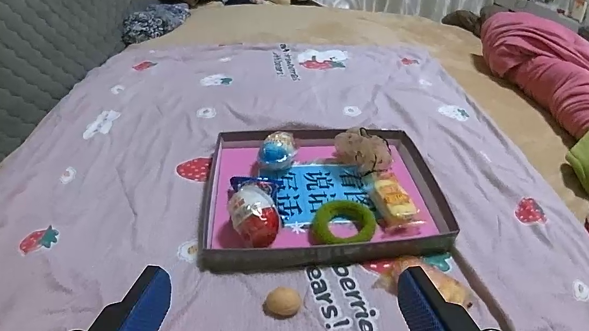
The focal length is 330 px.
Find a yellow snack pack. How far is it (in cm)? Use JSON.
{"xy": [393, 199], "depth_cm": 40.5}
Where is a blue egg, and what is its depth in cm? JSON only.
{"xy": [277, 151], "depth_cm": 45.7}
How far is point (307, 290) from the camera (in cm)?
34.2
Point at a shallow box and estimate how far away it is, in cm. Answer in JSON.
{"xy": [325, 258], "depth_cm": 36.1}
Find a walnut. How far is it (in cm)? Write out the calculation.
Pixel: (285, 301)
Endpoints: (268, 294), (299, 310)
Size in pixels = √((299 − 268)² + (310 − 294)²) = 35 px
Physical size ≈ 3.5 cm
Depth = focal length × physical size ÷ size in pixels = 330 × 3.5 ÷ 35 = 33.0 cm
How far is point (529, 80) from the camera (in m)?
0.740
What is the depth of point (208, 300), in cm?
32.2
